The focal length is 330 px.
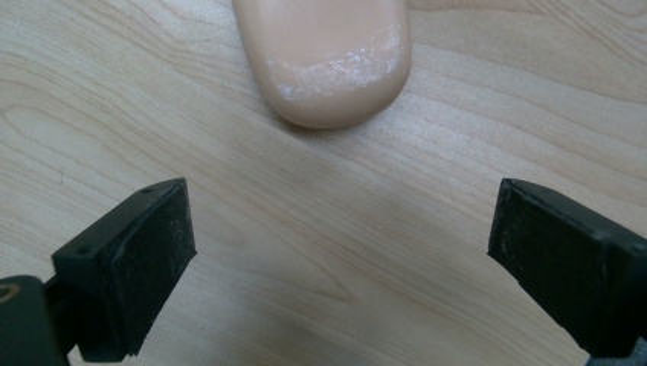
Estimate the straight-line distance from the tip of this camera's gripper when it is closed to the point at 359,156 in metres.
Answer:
0.025

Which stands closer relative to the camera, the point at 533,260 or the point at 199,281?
the point at 533,260

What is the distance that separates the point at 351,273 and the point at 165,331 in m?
0.079

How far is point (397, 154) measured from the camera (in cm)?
13.0

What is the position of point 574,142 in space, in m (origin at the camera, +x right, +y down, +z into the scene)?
(0.100, -0.016, 0.131)

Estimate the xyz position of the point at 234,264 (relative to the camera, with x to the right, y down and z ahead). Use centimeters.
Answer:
(-3.5, 3.3, 13.2)

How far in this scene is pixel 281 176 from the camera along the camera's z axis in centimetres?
13.0

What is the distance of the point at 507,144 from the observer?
131 mm

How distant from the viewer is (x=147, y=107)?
0.418 ft

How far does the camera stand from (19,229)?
12.9 centimetres

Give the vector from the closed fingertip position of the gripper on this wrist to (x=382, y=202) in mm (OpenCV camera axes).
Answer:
(15, 1, 19)

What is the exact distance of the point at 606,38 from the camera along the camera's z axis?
12.9 centimetres

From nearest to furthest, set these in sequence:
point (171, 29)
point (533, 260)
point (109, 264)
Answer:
point (109, 264), point (533, 260), point (171, 29)

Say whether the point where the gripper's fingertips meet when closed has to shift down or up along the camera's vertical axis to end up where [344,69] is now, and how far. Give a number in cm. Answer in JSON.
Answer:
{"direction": "up", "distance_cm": 4.1}

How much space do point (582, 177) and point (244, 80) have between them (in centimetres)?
13.9

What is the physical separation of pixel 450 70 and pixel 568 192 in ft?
0.224

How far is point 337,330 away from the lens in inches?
5.27

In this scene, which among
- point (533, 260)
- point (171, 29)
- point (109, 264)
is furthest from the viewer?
point (171, 29)

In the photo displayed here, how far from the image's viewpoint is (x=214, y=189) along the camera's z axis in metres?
0.130

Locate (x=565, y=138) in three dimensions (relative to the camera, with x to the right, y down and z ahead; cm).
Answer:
(9.6, -1.8, 13.1)

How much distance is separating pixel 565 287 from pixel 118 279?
0.299 ft

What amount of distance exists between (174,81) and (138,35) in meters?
0.022

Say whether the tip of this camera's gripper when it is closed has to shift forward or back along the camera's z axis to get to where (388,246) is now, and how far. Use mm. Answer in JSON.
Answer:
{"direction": "forward", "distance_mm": 20}

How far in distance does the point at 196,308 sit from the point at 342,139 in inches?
3.52

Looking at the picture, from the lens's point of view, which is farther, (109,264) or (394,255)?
(394,255)

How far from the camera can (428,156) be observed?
130 mm
